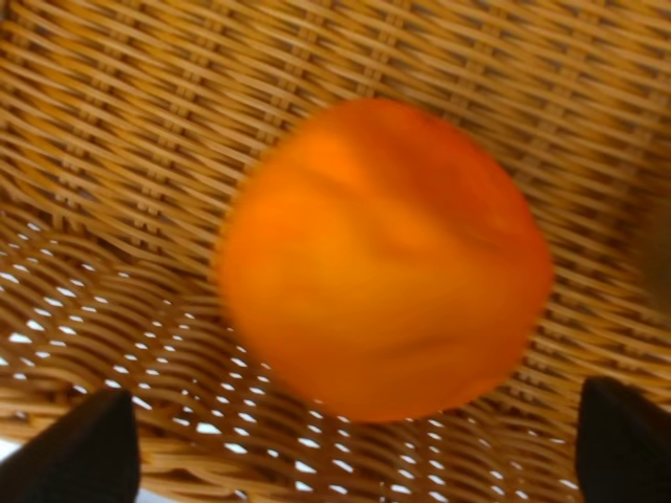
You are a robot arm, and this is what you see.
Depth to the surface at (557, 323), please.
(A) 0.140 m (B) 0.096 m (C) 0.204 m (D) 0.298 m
(C) 0.204 m
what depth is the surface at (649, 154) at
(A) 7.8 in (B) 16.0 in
(A) 7.8 in
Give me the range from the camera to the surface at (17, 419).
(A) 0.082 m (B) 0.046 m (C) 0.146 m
(C) 0.146 m
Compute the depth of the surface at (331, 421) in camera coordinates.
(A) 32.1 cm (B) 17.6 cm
(B) 17.6 cm
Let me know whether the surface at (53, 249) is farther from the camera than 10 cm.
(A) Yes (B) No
(A) Yes
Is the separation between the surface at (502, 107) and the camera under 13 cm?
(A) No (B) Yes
(A) No
